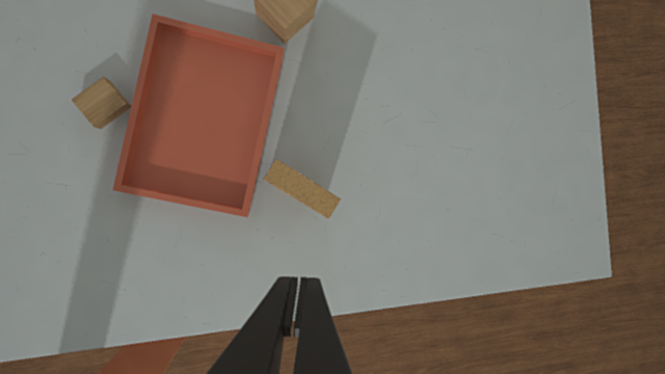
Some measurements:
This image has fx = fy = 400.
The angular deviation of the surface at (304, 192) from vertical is 90°.
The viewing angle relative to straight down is 7°.
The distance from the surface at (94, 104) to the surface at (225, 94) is 0.140 meters.
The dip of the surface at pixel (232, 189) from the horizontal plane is 0°.
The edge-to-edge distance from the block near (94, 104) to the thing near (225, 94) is 0.007 meters.
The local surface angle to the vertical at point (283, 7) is 90°.
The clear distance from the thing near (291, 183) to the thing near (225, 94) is 0.012 meters.
